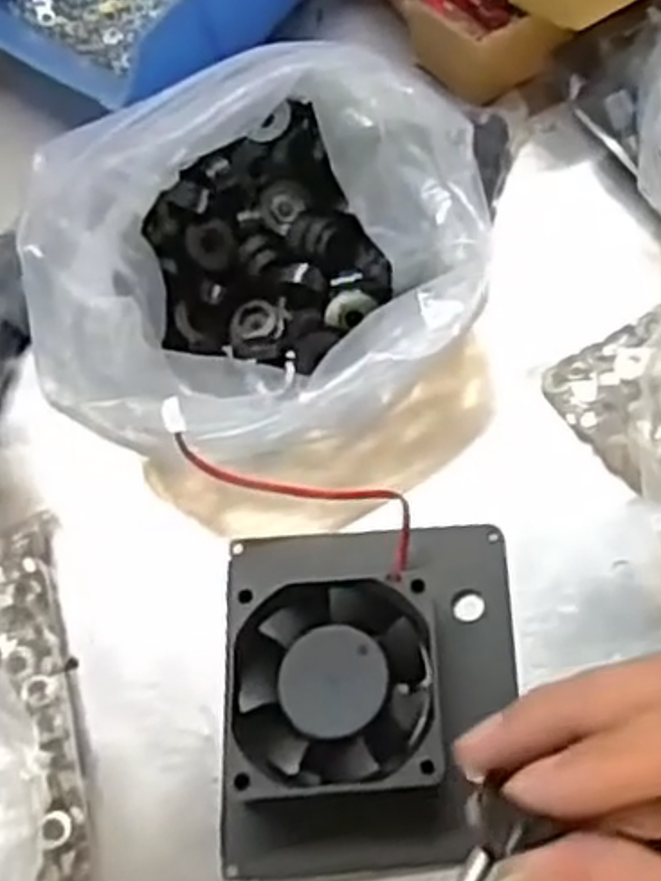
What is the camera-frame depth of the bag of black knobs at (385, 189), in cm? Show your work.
Edges: (17, 250), (491, 250)
Real size across the view ≈ 15.3 cm
Apparent size = 491 - 17 = 474 px
Focal length ≈ 1080 px
Distance = focal length · real size / apparent size = 1080 · 15.3 / 474 = 34.9 cm
